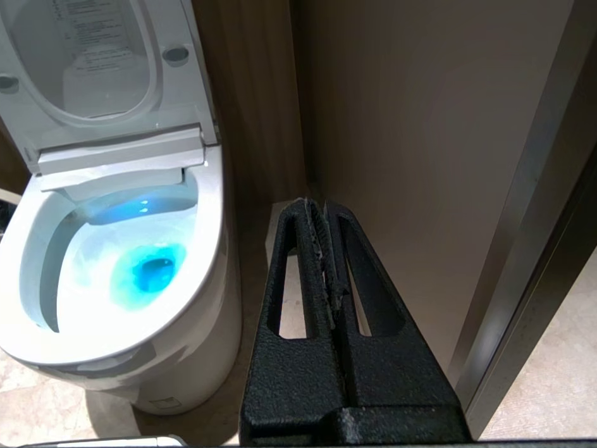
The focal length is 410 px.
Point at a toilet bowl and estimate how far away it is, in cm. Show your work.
Pixel: (114, 184)
Edges: (14, 212), (223, 186)
Size in the image = sqrt((223 - 14)^2 + (212 - 186)^2) = 211 px
Physical size ≈ 38.2 cm
Distance = focal length * physical size / size in the image = 410 * 38.2 / 211 = 74.2 cm
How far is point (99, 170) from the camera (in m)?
0.781
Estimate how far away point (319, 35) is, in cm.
70.9
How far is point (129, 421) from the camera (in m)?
0.852
